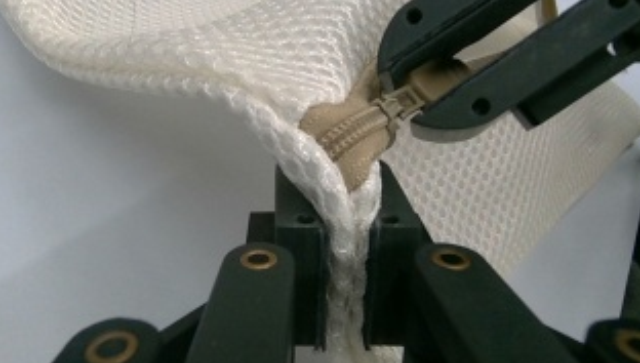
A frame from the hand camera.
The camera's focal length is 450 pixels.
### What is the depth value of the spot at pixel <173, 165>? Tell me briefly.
5.2 in, roughly.

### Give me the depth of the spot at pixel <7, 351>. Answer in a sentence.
The camera is 3.5 in from the spot at pixel <7, 351>.

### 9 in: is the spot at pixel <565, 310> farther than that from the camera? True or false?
false

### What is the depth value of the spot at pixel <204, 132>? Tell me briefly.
5.7 in, roughly.

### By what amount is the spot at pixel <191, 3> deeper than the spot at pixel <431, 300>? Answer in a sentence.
The spot at pixel <191, 3> is farther by 4.1 in.

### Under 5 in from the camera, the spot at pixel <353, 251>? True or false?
true

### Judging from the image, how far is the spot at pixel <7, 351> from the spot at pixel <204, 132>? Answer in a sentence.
It comes to 3.2 in.

